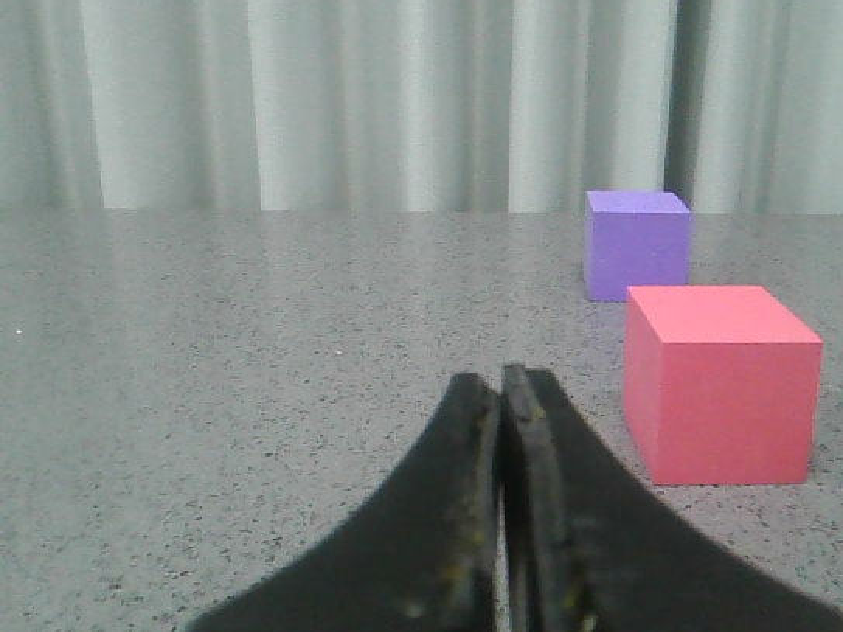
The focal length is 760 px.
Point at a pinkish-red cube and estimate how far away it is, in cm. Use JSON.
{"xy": [722, 364], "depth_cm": 28.2}
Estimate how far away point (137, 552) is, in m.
0.26
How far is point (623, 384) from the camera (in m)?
0.34
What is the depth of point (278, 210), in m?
0.71
